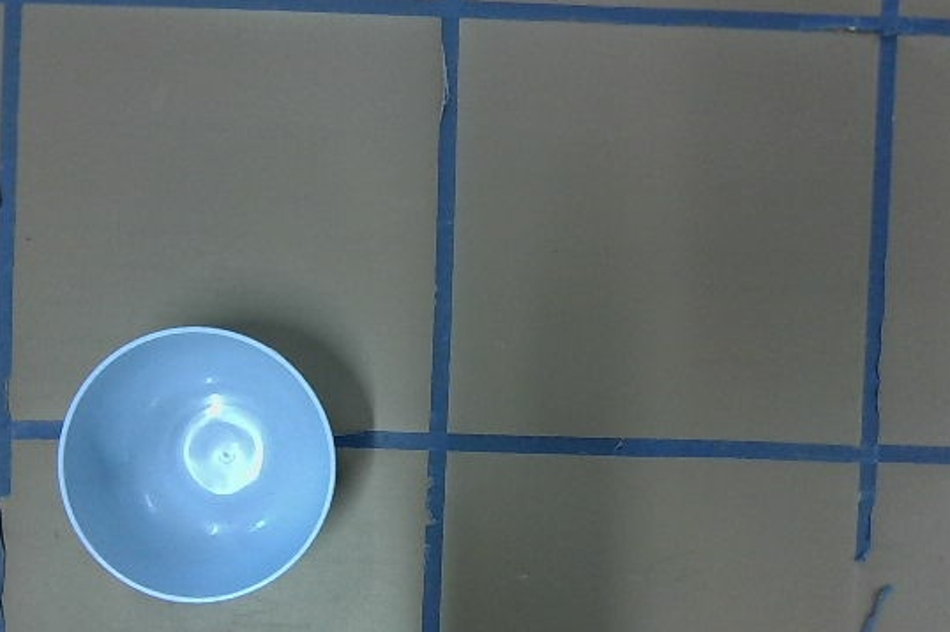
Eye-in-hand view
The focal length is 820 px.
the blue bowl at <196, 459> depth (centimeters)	45.1
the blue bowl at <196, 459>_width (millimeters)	135
